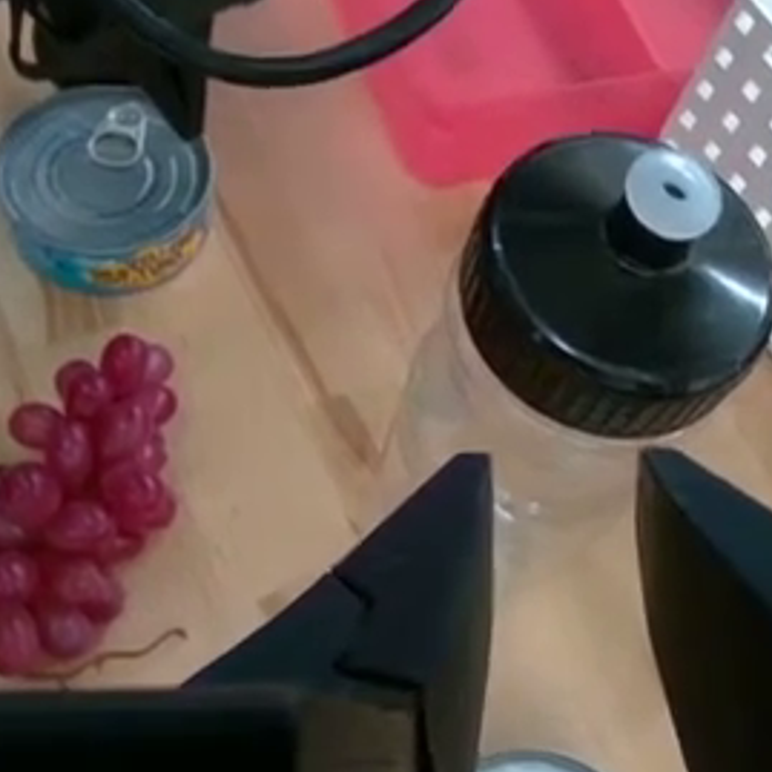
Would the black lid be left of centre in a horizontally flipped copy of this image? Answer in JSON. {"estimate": "yes"}
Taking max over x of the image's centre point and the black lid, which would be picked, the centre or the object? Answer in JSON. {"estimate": "the object"}
